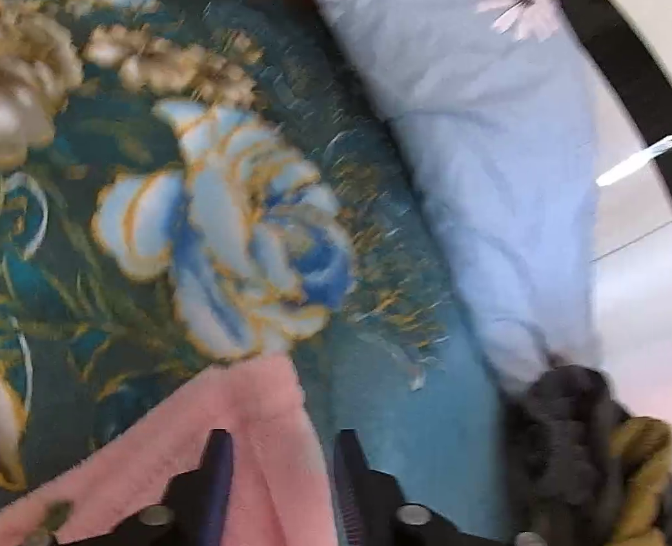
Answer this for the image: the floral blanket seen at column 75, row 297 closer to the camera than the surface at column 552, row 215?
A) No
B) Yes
B
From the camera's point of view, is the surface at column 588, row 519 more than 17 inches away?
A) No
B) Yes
A
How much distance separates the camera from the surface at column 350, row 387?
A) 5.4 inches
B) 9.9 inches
B
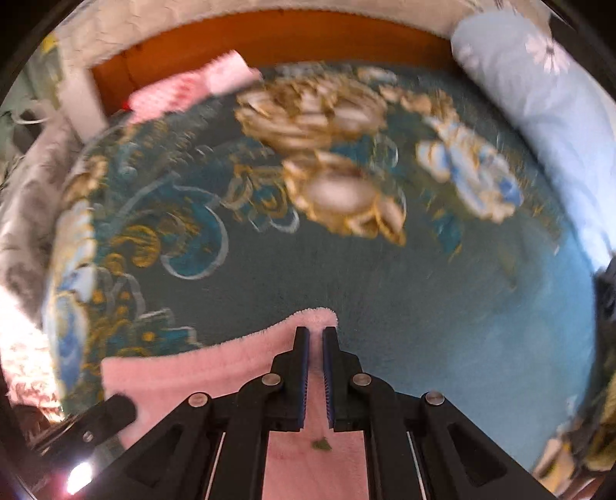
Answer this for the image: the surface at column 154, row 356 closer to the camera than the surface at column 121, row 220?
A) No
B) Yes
B
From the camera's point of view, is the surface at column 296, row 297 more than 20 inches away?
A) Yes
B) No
B
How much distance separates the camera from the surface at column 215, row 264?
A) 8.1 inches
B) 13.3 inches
A
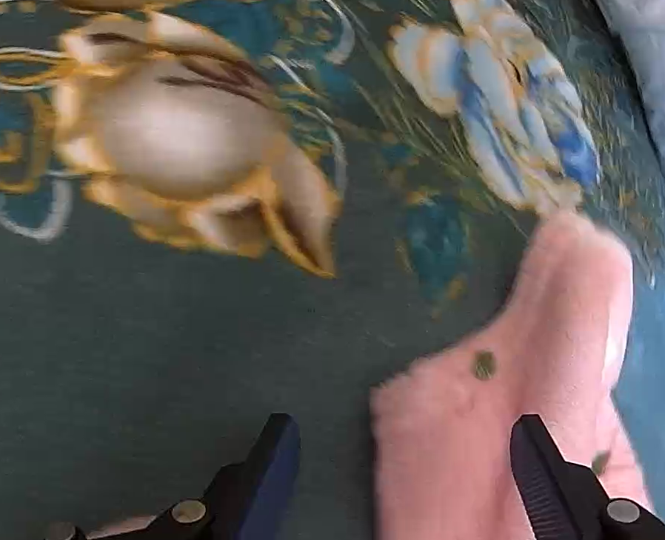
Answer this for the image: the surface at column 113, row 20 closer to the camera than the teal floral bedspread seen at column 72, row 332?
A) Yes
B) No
B
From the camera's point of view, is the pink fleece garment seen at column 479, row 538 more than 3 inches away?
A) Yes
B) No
A
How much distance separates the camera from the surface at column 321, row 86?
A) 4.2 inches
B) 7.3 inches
B
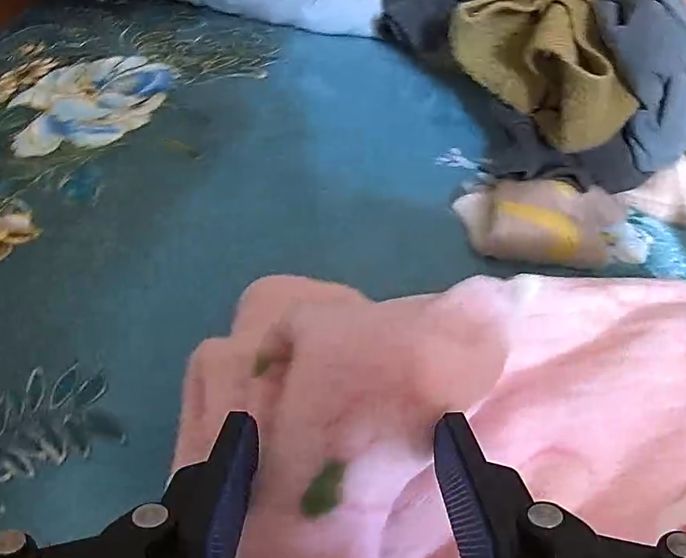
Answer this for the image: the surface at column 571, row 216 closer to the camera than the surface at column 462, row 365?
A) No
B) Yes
A
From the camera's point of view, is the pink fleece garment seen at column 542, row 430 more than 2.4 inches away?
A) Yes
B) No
A
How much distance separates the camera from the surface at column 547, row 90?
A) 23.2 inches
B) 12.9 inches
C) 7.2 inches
B
